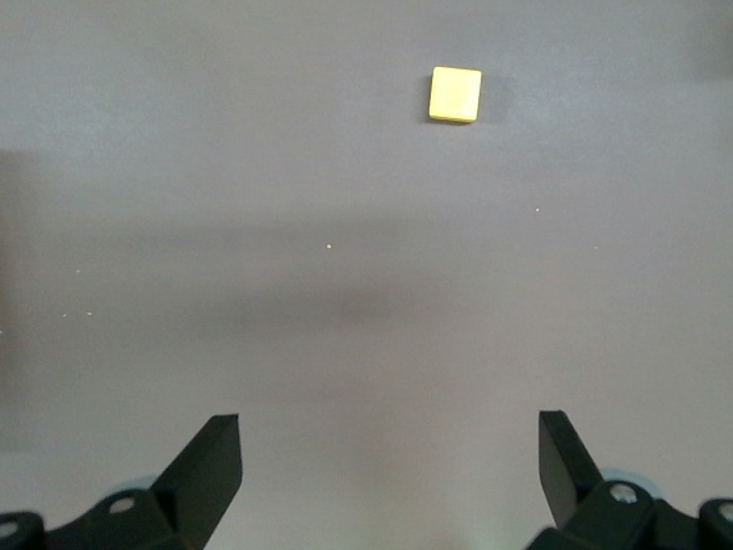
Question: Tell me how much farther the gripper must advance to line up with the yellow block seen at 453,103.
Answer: 381 millimeters

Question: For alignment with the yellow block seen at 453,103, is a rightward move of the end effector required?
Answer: Yes

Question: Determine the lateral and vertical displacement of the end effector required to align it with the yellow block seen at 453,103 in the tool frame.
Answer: Right by 46 millimeters; up by 155 millimeters

